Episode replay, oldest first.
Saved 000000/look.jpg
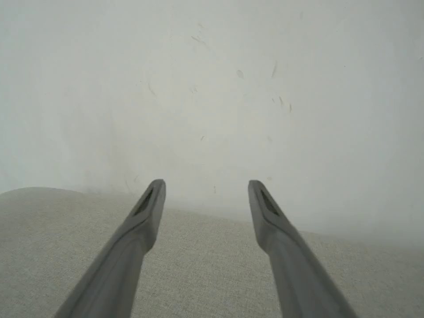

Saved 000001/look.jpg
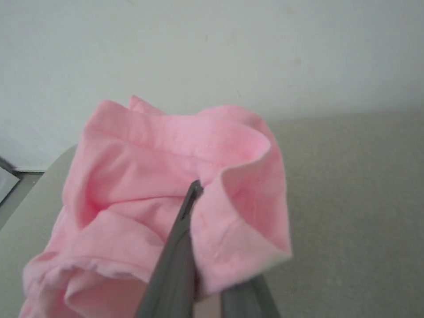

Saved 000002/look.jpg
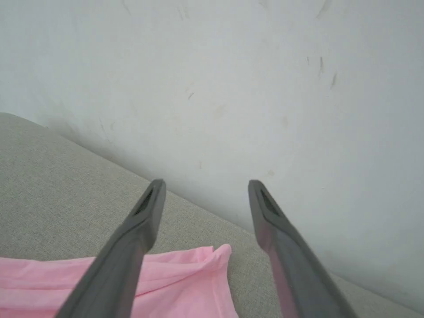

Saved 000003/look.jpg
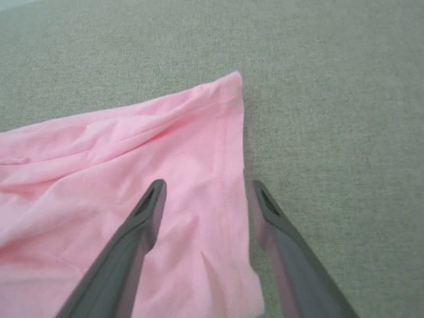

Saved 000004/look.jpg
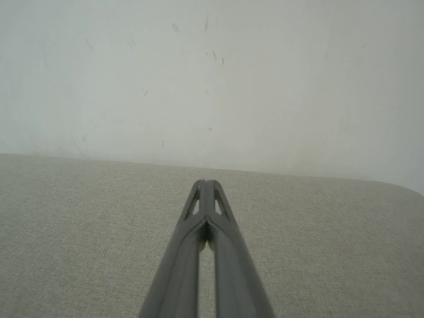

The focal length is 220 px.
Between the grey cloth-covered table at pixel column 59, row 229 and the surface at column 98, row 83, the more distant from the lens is the surface at column 98, row 83.
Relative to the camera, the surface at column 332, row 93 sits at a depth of 44.9 cm.
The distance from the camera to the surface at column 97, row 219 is 28.4 cm.
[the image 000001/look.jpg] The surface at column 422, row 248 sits 15.9 cm from the camera.
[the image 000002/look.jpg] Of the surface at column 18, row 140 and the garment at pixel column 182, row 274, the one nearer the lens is the garment at pixel column 182, row 274.
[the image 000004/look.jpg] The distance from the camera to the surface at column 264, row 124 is 50.3 cm.
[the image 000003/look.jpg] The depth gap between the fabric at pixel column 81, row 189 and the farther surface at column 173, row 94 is 2.7 cm.
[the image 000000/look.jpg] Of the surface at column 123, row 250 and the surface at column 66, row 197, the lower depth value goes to the surface at column 123, row 250.
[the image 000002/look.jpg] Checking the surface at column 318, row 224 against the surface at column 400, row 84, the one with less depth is the surface at column 400, row 84.
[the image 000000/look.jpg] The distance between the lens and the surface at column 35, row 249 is 30.2 cm.
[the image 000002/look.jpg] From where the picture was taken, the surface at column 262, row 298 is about 21.3 cm away.
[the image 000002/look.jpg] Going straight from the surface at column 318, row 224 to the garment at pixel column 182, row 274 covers 22.2 cm.
